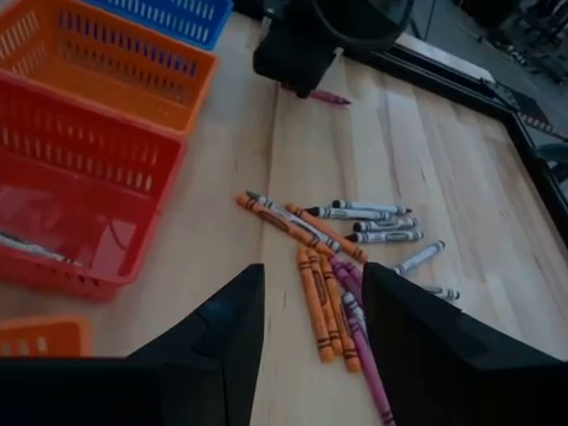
Q: Does the right half of the photo contain less or more of the red basket located at (x=19, y=157) than the left half? Format: JSON
A: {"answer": "less"}
Q: Would the slim paper-wrapped grey crayon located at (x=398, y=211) survive a crop that discards everything to the right of the gripper? Format: JSON
A: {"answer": "no"}
Q: Would cropping away the right half of this picture keep the slim paper-wrapped grey crayon in view? Format: JSON
A: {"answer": "no"}
Q: If a curtain were drawn across the photo starting from the right edge, would the orange plastic basket located at (x=58, y=42) be hidden before the centre is? Format: JSON
A: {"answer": "no"}
Q: Stitching this image onto the right end of a panorama, would the orange plastic basket located at (x=58, y=42) sit nearer the stitch line than the far edge? Format: JSON
A: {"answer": "yes"}
